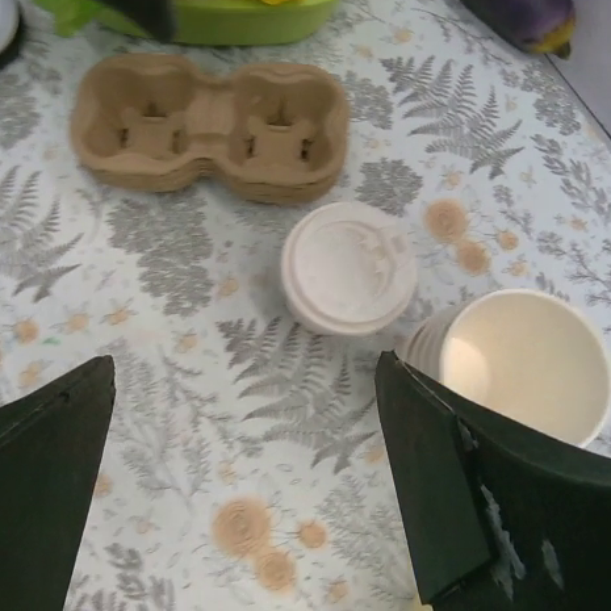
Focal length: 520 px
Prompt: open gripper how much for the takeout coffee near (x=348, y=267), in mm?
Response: approx. 86 mm

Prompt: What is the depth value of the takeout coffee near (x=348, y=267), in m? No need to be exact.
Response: approx. 0.33 m

